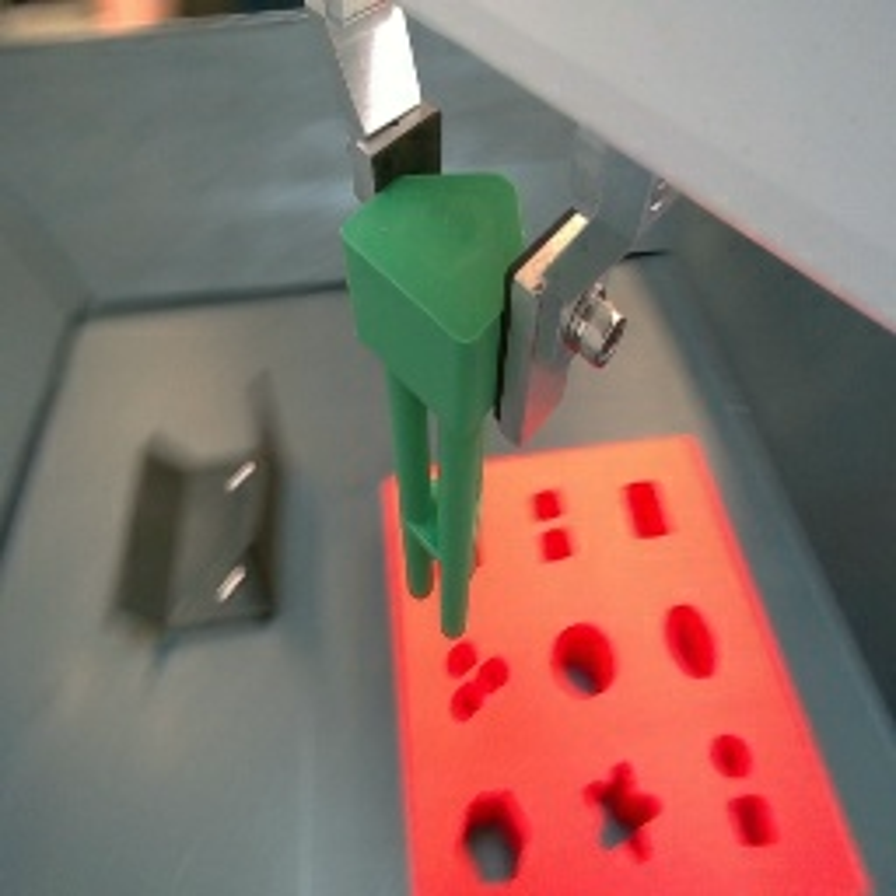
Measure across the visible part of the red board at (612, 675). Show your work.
Actual size ≈ 23.2 cm
Edges: (401, 691), (781, 664)
Size in the image = √((781 - 401)² + (691 - 664)²) = 381 px
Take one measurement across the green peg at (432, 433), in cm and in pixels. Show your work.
Actual size ≈ 14.2 cm
Edges: (432, 176), (432, 586)
Size in the image = 586 - 176 = 410 px
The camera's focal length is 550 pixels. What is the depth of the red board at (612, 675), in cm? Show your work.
Depth = focal length × actual size / size in the image = 550 × 23.2 / 381 = 33.5 cm
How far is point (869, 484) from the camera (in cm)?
37.1
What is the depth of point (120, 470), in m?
0.474
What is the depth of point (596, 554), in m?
0.369
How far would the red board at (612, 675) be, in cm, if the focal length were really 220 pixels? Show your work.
Depth = focal length × actual size / size in the image = 220 × 23.2 / 381 = 13.4 cm
